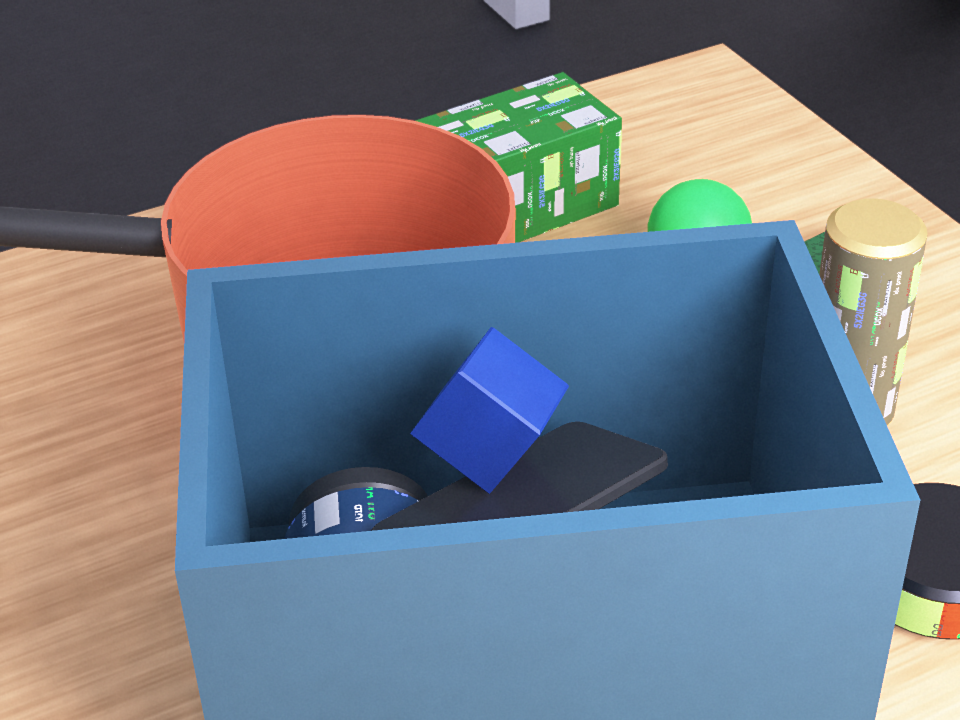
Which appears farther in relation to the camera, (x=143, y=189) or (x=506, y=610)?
(x=143, y=189)

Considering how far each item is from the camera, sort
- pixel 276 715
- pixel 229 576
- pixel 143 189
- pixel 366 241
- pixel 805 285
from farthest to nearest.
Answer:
pixel 143 189 > pixel 366 241 > pixel 805 285 > pixel 276 715 > pixel 229 576

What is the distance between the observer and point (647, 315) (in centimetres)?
84.0

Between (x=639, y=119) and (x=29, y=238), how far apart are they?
1.606ft

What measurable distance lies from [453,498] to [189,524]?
0.533 feet

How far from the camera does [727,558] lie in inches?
26.89

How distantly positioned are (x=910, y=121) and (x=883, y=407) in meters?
1.71

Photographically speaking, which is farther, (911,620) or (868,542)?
(911,620)

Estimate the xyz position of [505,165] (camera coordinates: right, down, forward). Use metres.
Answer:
(0.016, -0.124, 1.063)

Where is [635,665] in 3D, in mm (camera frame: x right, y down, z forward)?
(67, 132, 720)

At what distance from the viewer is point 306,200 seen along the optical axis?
3.434 feet

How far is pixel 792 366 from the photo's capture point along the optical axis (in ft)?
2.65

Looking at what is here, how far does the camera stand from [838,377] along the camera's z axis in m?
0.73

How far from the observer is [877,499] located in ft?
2.21

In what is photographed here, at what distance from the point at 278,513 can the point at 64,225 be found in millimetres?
200

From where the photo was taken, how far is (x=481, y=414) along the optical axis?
0.78 metres

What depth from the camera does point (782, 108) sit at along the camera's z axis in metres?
1.23
